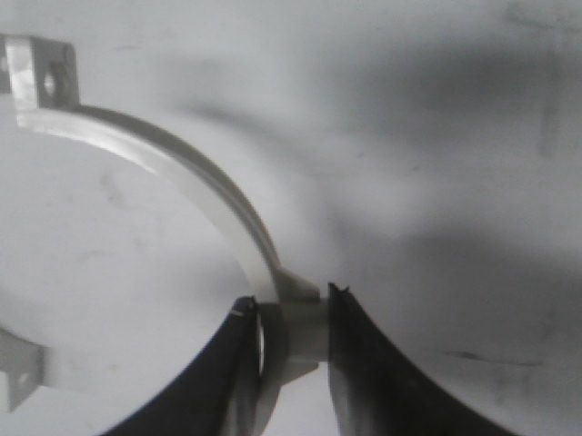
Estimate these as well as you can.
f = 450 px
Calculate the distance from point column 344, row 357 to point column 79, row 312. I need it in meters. Roughly 0.142 m in a straight line.
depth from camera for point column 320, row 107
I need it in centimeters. About 15.9 cm.
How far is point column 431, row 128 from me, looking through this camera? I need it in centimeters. Point column 431, row 128 sits about 15.6 cm away.
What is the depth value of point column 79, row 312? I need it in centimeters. About 19.1 cm.
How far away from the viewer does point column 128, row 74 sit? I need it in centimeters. Somewhere near 16.7 cm.
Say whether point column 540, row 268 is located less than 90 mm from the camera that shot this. no
